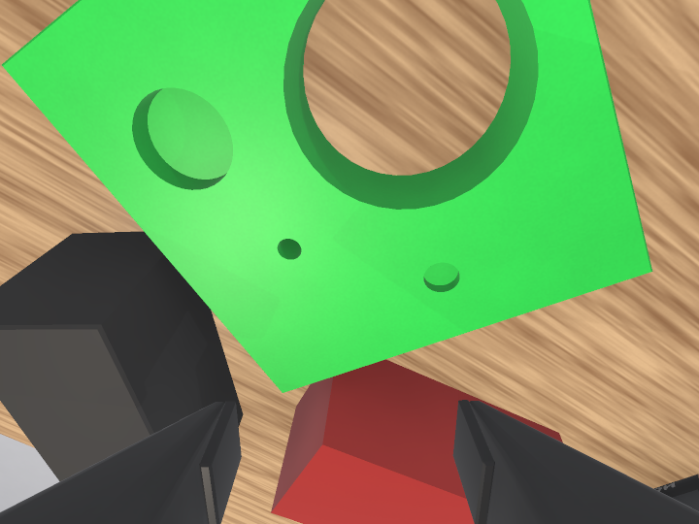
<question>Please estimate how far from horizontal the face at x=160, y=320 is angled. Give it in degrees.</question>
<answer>90</answer>
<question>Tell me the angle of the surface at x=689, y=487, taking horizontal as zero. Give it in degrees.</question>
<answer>53</answer>
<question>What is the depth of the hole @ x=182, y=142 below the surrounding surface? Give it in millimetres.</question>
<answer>7</answer>
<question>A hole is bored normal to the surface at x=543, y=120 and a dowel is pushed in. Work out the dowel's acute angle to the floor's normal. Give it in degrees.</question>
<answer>0</answer>
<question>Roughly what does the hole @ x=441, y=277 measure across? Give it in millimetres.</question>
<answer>10</answer>
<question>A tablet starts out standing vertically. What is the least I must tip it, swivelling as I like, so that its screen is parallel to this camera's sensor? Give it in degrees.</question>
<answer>58</answer>
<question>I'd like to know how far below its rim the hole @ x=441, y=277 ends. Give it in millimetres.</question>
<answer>3</answer>
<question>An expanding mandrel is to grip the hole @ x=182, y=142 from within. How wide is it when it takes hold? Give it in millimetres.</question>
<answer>24</answer>
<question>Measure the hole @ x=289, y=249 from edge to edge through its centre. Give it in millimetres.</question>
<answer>7</answer>
